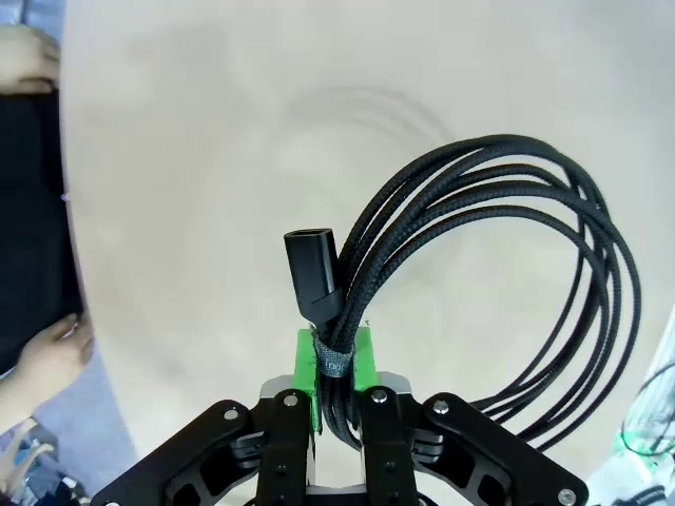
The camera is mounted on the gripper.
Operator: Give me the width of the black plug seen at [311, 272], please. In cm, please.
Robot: 1.6 centimeters.
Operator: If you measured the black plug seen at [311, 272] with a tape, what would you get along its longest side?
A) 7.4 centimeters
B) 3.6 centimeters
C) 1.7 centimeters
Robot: B
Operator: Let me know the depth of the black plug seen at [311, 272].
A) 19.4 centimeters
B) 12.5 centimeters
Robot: B
